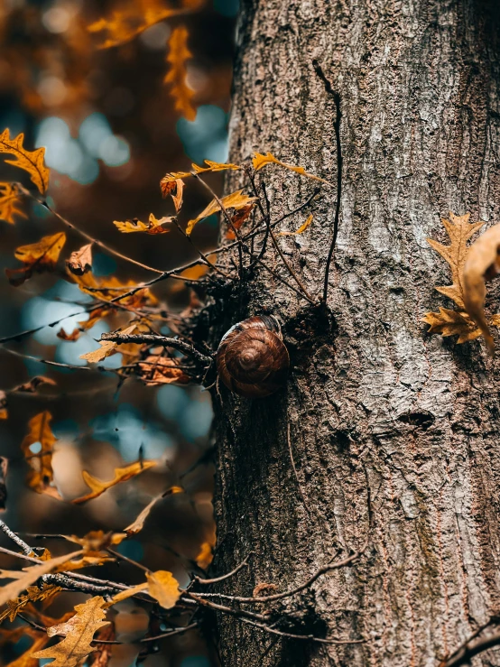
Prompt: What's the grasp width for the brown snail shell at (254, 357)? Answer in a sentence.
Response: The width of the brown snail shell at (254, 357) is 3.4 cm.

Prompt: What's the biggest dimension of the orange leaf at (180, 72)? Answer in a sentence.
Response: The physical length of the orange leaf at (180, 72) comes to roughly 6.3 cm.

Prompt: Identify whichever of the orange leaf at (180, 72) and the yellow leaf at (456, 253) lies farther from the camera. Answer in a sentence.
Response: Between the orange leaf at (180, 72) and the yellow leaf at (456, 253), the object deeper in the scene is the orange leaf.

